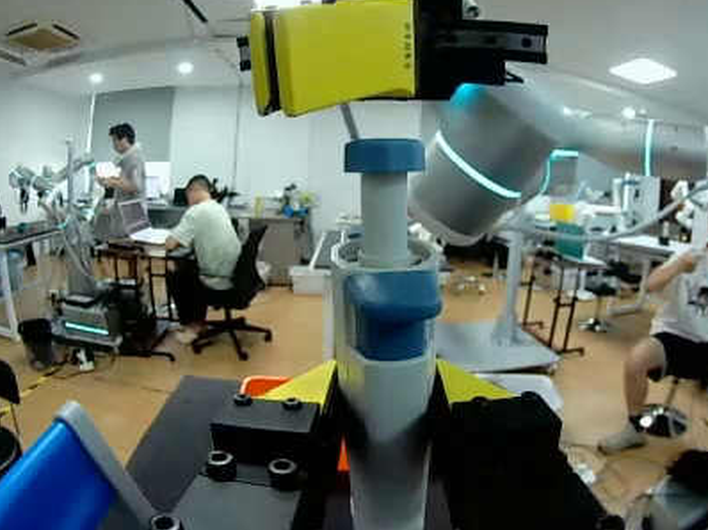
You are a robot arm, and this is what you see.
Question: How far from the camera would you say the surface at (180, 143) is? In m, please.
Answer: 5.02 m.

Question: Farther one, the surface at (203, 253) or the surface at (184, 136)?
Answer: The surface at (184, 136).

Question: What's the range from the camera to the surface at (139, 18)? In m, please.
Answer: 2.48 m.

